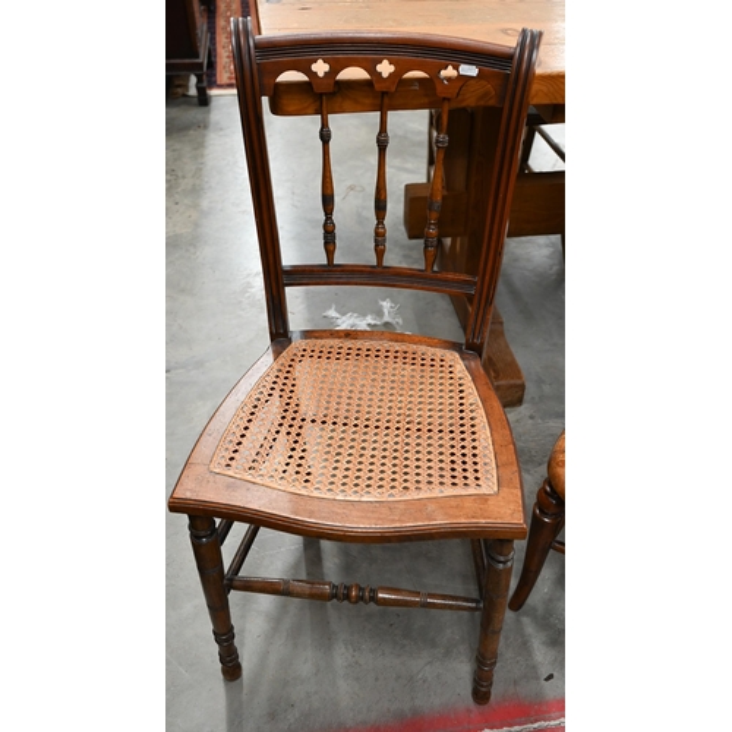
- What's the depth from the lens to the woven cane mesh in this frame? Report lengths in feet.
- 4.5 ft
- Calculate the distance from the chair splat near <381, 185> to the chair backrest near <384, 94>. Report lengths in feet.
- 0.4 ft
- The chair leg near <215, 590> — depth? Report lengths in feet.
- 4.6 ft
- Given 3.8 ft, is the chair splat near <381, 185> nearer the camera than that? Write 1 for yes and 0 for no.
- 0
